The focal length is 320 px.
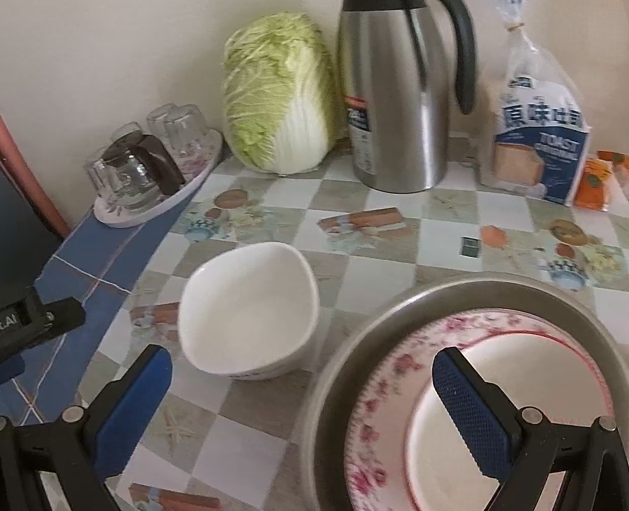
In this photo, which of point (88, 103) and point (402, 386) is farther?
point (88, 103)

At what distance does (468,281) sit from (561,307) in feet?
0.264

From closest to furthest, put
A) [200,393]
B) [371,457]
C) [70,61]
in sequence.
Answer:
1. [371,457]
2. [200,393]
3. [70,61]

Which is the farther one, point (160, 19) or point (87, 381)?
point (160, 19)

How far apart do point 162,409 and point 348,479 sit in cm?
18.9

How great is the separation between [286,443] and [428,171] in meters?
0.317

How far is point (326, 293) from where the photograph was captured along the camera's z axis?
29.2cm

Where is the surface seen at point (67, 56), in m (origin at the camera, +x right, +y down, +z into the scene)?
(-0.601, -0.497, 0.472)

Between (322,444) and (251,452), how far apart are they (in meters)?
0.087

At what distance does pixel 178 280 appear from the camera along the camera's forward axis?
1.113ft

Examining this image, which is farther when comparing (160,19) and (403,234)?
(160,19)

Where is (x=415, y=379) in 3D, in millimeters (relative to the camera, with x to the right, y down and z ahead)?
(68, 83, 191)

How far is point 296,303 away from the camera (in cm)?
28.2

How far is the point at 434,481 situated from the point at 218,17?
619 mm

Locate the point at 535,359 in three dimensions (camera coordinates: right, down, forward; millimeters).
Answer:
(125, 58, 138)

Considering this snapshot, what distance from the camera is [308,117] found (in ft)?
1.100

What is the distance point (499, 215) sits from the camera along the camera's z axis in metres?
0.309

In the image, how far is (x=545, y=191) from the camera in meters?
0.297

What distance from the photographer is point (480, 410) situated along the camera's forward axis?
7.3cm

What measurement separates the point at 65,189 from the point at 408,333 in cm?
133.5

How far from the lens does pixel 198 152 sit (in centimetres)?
50.8

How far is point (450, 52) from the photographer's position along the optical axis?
0.338 meters

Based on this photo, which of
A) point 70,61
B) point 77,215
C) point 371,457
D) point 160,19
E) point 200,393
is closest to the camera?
point 371,457
